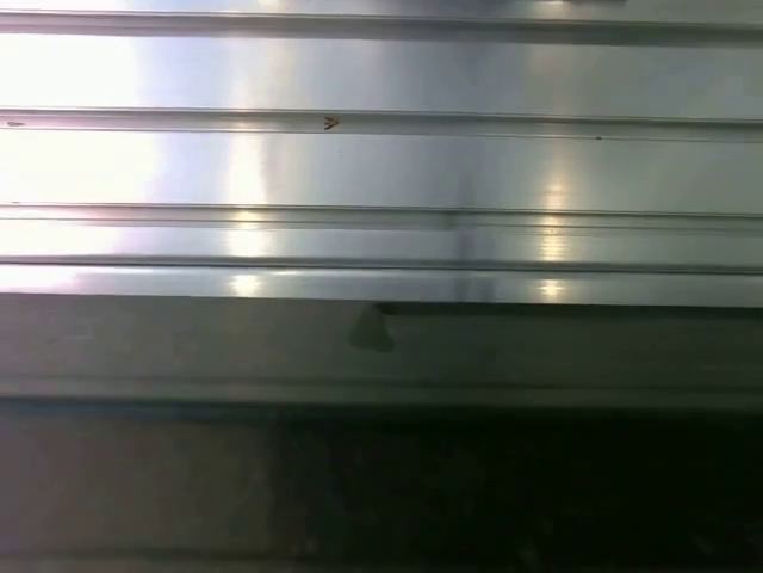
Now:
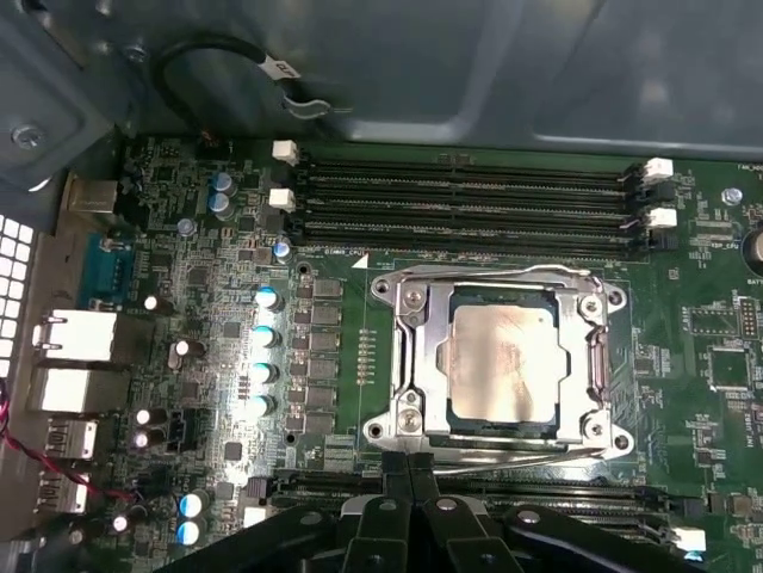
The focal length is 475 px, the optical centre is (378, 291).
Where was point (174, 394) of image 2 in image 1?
out of view
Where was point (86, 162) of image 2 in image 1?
out of view
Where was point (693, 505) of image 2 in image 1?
out of view
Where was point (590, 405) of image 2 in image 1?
out of view
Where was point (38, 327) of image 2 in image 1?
out of view
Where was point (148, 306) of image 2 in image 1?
out of view
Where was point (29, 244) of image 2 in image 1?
out of view
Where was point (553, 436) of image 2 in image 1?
out of view
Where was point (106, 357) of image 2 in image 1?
out of view
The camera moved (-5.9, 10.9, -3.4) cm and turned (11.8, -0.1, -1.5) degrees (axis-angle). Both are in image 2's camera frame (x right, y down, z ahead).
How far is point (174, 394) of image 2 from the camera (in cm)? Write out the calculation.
In image 1: out of view, so can't triangulate
Depth by eye ≈ 18.2 cm
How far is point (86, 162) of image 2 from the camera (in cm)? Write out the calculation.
In image 1: out of view, so can't triangulate
Depth by eye ≈ 17.3 cm
